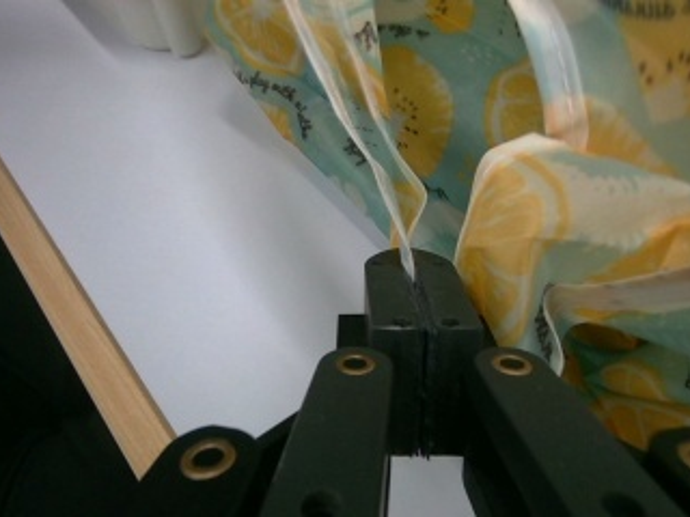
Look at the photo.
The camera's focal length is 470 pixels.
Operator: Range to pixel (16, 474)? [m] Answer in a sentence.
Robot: Seen from the camera, pixel (16, 474) lies at a depth of 0.236m.
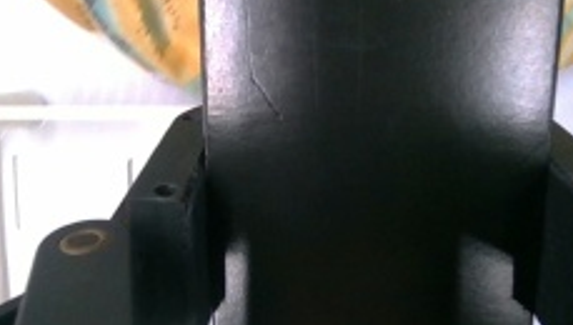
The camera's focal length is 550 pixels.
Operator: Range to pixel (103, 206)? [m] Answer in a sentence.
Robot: Seen from the camera, pixel (103, 206) lies at a depth of 0.247m.
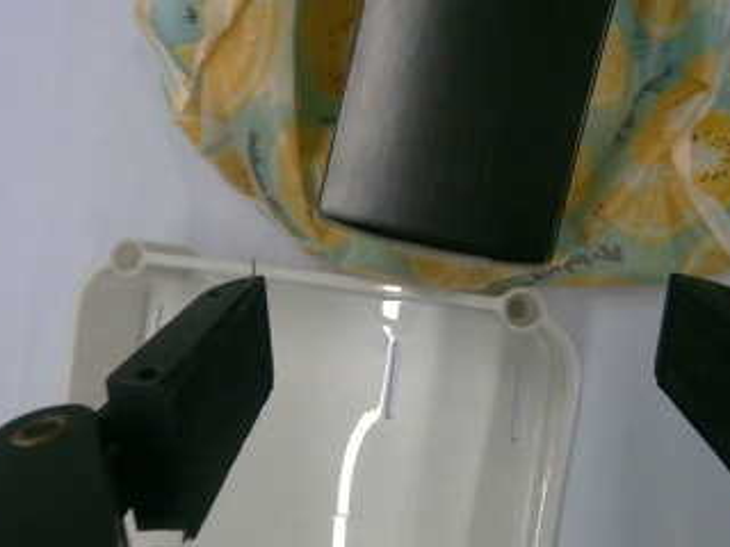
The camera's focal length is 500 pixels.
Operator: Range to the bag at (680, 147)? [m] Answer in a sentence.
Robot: Seen from the camera, the bag at (680, 147) lies at a depth of 0.168m.
